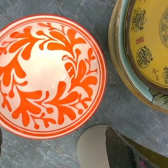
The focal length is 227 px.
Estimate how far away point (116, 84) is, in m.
0.28
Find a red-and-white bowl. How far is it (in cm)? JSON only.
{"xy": [42, 74], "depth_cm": 24.6}
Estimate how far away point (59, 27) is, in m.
0.20
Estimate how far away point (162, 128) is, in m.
0.31
